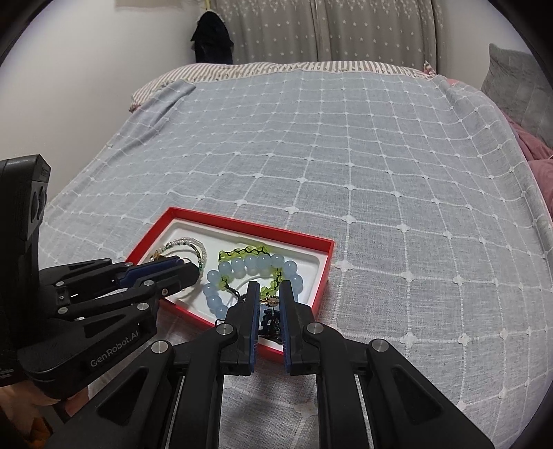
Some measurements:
distance from camera to pixel x=293, y=258 (inches): 7.1
pixel x=256, y=85 observed depth (inches): 25.5
pixel x=341, y=257 ↔ pixel x=402, y=243 distance (inches): 3.3
